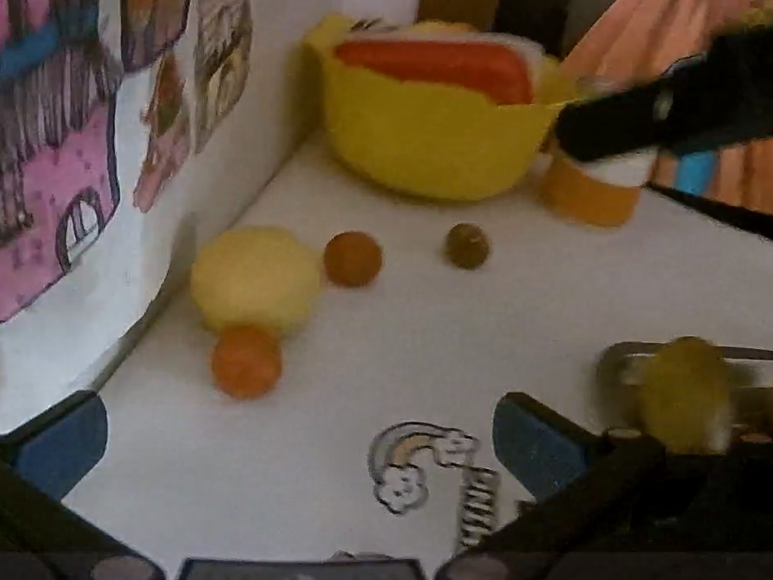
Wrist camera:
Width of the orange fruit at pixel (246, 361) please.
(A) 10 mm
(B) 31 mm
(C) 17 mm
(B)

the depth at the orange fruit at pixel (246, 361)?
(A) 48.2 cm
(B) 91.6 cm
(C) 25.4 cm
(C)

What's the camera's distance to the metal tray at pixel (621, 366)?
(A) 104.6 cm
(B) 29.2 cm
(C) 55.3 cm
(B)

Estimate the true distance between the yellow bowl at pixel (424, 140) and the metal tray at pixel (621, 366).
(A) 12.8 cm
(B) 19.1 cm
(B)

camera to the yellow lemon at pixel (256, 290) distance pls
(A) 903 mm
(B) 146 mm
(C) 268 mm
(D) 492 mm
(C)

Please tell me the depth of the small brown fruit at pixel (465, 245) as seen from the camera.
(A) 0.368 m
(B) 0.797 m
(A)

